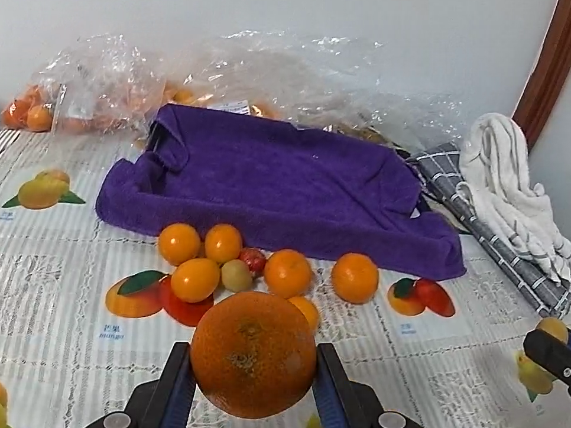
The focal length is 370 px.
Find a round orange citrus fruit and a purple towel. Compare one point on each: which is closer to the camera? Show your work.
Round orange citrus fruit: at (286, 272), depth ≈ 28.2 cm
Purple towel: at (316, 193), depth ≈ 41.0 cm
Depths: 28.2 < 41.0
Closer to the camera: round orange citrus fruit
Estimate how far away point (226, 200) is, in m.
0.363
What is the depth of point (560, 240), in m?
0.390
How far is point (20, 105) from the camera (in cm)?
37.7
